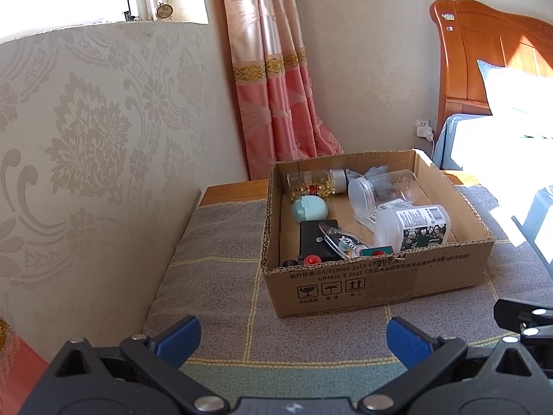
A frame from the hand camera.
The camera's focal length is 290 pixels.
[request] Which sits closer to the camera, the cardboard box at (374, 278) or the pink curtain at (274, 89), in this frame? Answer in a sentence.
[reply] In the comparison between the cardboard box at (374, 278) and the pink curtain at (274, 89), the closer to the camera is the cardboard box.
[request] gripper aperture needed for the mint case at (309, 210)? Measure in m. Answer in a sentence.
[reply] In reality, the mint case at (309, 210) is 0.051 m wide.
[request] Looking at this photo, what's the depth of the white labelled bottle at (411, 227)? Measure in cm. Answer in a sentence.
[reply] From the viewpoint of this photo, the white labelled bottle at (411, 227) is 28.8 cm away.
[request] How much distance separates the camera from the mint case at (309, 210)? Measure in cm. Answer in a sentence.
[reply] The distance between the lens and the mint case at (309, 210) is 39.6 cm.
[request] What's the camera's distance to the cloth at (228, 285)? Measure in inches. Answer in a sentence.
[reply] The depth of the cloth at (228, 285) is 13.9 in.
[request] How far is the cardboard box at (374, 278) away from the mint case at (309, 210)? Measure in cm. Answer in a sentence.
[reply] Between the cardboard box at (374, 278) and the mint case at (309, 210), the distance is 15.7 cm.
